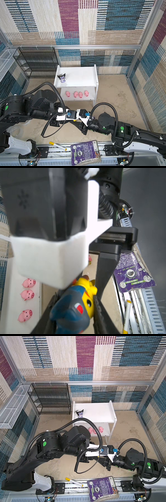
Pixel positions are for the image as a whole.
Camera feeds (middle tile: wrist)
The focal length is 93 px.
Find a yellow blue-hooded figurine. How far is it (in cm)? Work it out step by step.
Pixel: (72, 313)
Opposite edges: (61, 296), (90, 318)
Apparent size = √((90 - 61)² + (318 - 296)²) = 36 px
Real size ≈ 3.1 cm
Distance = focal length × real size / apparent size = 93 × 3.1 / 36 = 8.0 cm
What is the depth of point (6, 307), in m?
0.388
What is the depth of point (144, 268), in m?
0.366
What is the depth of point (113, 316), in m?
0.395
